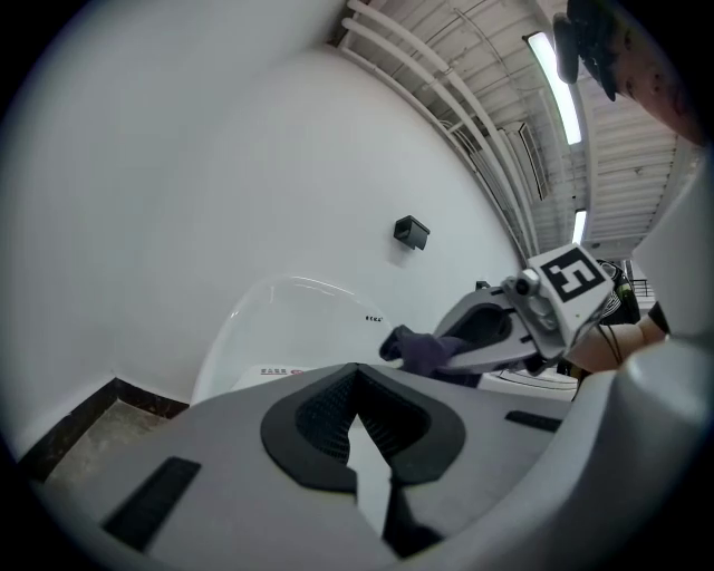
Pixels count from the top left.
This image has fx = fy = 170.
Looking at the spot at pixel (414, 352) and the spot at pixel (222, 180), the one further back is the spot at pixel (222, 180).
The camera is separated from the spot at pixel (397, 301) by eighty-four centimetres.
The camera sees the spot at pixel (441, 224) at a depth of one hundred ten centimetres.
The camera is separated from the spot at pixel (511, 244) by two hundred forty-two centimetres.
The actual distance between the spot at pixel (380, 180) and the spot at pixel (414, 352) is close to ninety-five centimetres.
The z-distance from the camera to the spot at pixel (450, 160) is one hundred thirty-five centimetres.
